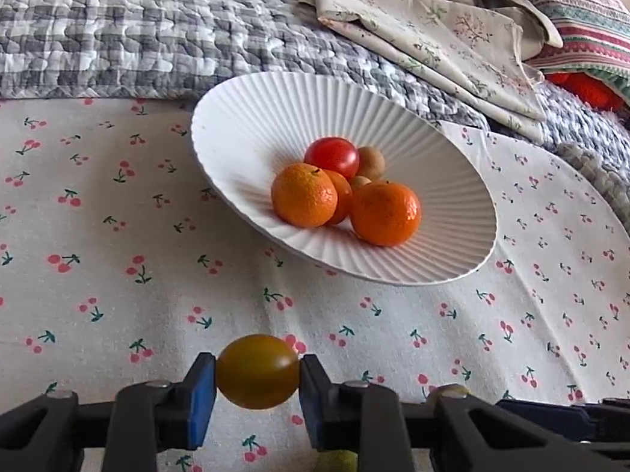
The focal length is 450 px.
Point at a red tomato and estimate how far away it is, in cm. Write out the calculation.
Location: (336, 154)
Edge pixels: (310, 145), (358, 163)
Size in pixels = √((358 - 310)² + (163 - 145)²) = 51 px
True size ≈ 3.5 cm
Distance from the camera = focal length · true size / size in pixels = 450 · 3.5 / 51 = 30.9 cm
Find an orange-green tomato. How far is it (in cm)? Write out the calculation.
Location: (256, 371)
Edge pixels: (257, 334), (257, 409)
Size in pixels = 409 - 334 = 75 px
True size ≈ 2.5 cm
Distance from the camera = focal length · true size / size in pixels = 450 · 2.5 / 75 = 15.0 cm
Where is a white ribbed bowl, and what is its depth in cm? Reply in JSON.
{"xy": [256, 124], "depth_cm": 31.1}
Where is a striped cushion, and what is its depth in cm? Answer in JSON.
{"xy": [606, 45], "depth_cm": 49.4}
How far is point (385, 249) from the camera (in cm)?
26.0
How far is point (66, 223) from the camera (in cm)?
24.1
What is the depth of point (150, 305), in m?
0.219
